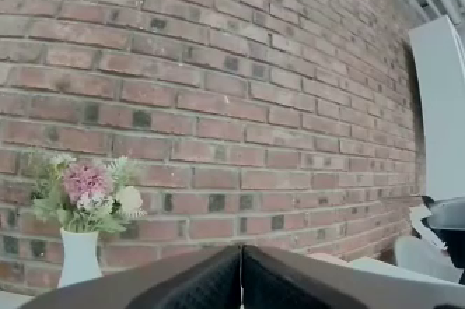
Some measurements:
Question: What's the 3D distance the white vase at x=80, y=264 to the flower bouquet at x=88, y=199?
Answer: 12.7 centimeters

